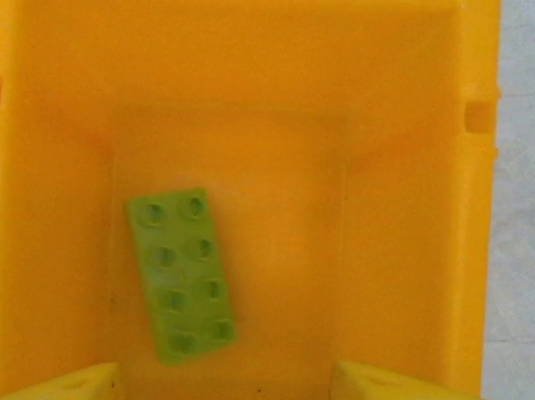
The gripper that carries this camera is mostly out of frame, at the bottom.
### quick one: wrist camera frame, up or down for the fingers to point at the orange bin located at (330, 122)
That's a move up.

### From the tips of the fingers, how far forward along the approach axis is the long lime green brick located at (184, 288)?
55 millimeters or so.

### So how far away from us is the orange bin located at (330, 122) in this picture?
It's 160 millimeters away.

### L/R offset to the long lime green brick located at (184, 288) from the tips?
Approximately 16 millimeters to the left.

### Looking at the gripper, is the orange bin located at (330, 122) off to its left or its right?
Should be right.

